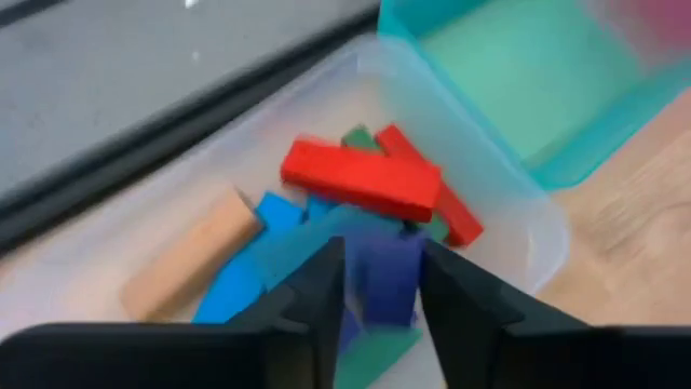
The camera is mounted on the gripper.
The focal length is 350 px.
Answer this for the image: the point at (253, 128) closer to the camera than the point at (407, 164)? Return a boolean.
False
What distance separates the point at (496, 47) from the camera?
I'd say 23.4 centimeters.
what's the real distance the point at (253, 128) to the point at (92, 310)
That's roughly 12.7 centimeters.
I'd like the distance from the camera to the point at (92, 310).
That's 17.7 centimeters.
What's the distance to the point at (438, 85) from the camera position?
Somewhere near 22.4 centimeters.
